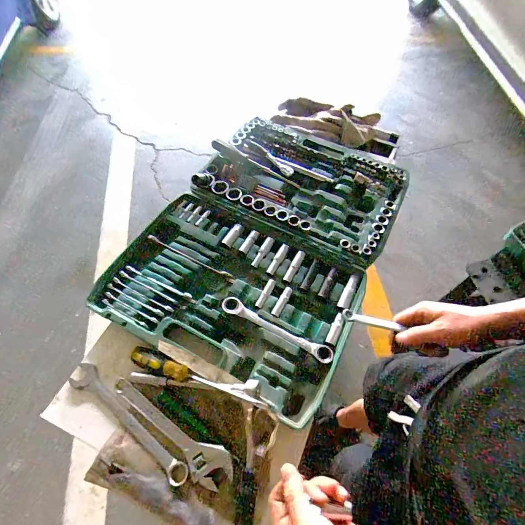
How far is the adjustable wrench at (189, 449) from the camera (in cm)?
47.8
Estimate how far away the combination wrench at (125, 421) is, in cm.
49.0
